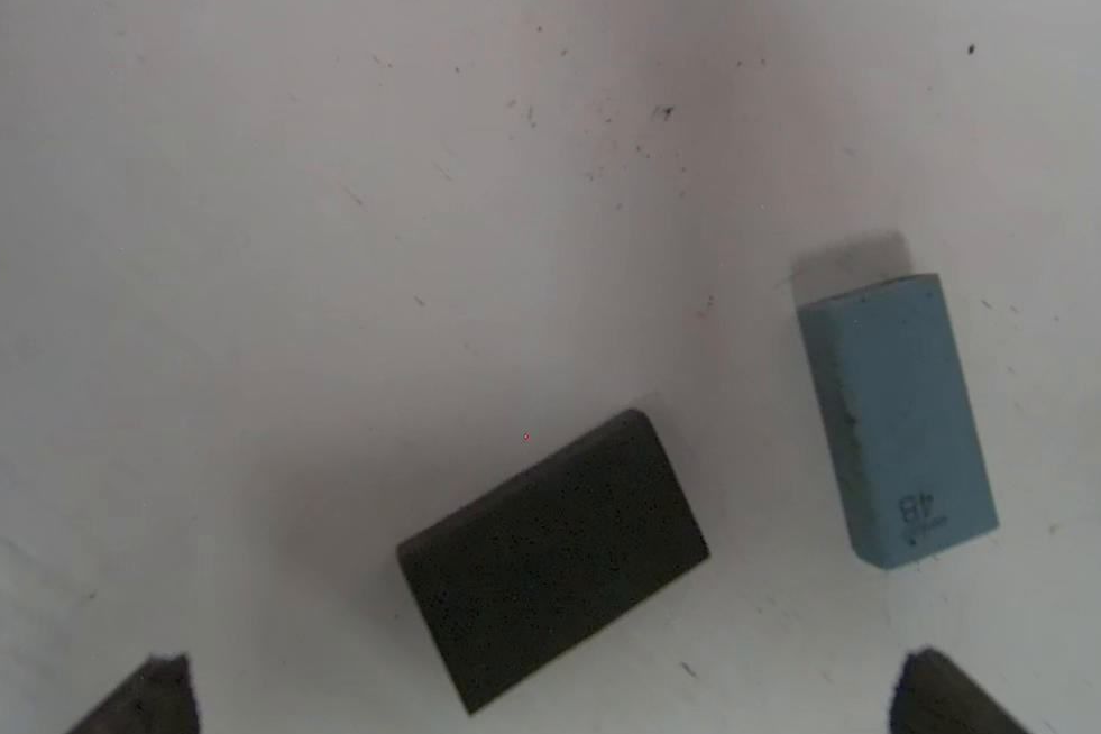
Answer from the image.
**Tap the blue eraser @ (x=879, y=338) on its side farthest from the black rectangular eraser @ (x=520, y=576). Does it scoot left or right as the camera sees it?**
Left

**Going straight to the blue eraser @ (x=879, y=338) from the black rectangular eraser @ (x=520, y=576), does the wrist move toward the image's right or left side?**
Right

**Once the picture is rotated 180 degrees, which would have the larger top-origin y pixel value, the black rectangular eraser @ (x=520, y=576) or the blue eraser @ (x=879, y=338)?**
The blue eraser

